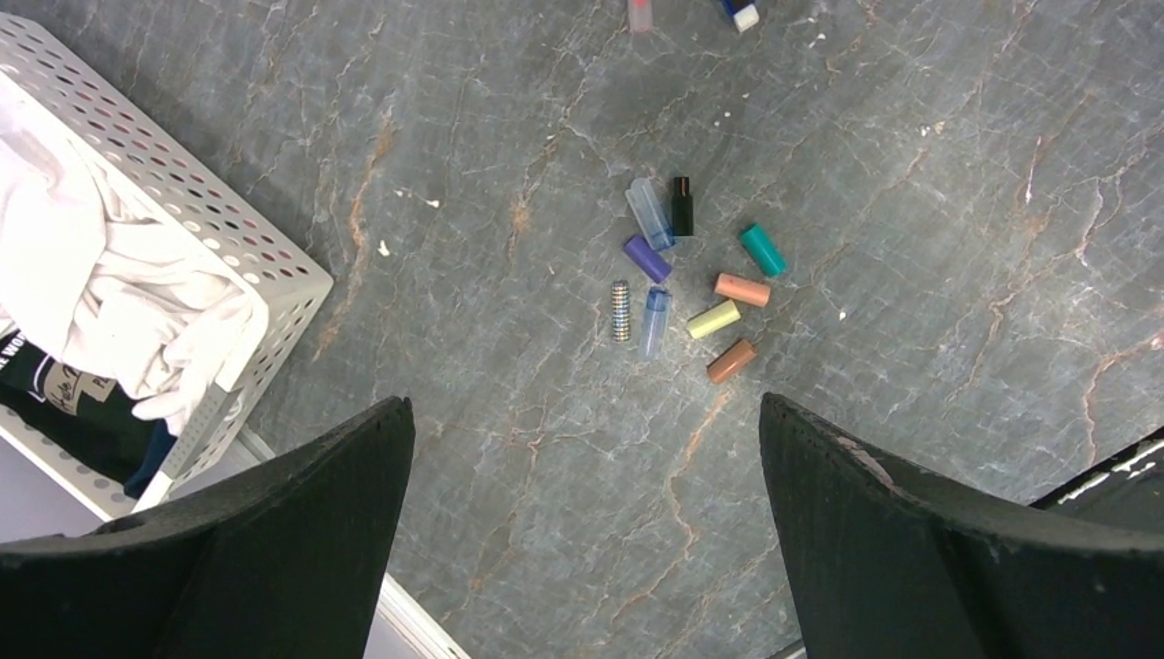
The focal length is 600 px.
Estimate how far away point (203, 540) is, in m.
0.068
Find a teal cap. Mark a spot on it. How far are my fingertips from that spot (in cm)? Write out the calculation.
Where the fingertips would meet: at (583, 405), depth ~ 14.9 cm
Teal cap: at (758, 243), depth ~ 33.4 cm
Ahead = object depth - fingertip depth = 33.4 - 14.9 = 18.5 cm
Right of the fingertips ~ 9.6 cm
Down from the fingertips ~ -6.8 cm
Total distance = sqrt(ahead**2 + right**2 + down**2) = sqrt(18.5**2 + 9.6**2 + (-6.8)**2) = 21.9 cm
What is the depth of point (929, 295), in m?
0.333
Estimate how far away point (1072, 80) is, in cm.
29.6
